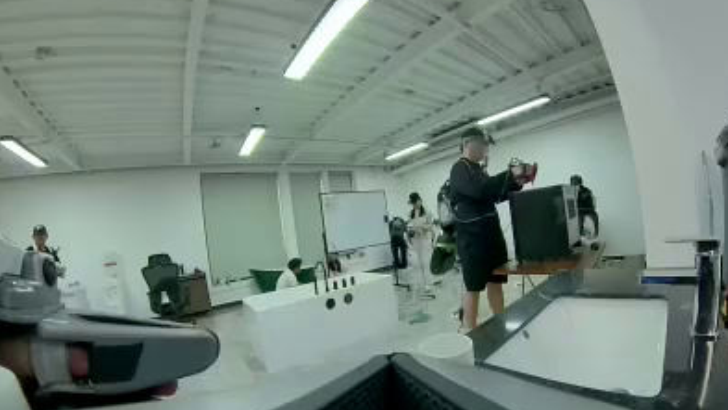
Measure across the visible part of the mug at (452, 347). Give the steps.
Real size: about 8.0 cm
Opposite edges: (419, 347), (473, 347)
Size in the image = 473 - 419 = 54 px
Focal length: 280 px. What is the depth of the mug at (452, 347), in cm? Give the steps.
Distance = focal length * real size / size in the image = 280 * 8.0 / 54 = 41.5 cm
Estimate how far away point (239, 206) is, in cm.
503.2
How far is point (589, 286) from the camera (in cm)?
74.3
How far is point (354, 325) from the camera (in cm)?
277.1
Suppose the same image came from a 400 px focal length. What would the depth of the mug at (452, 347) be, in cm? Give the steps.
Distance = focal length * real size / size in the image = 400 * 8.0 / 54 = 59.3 cm
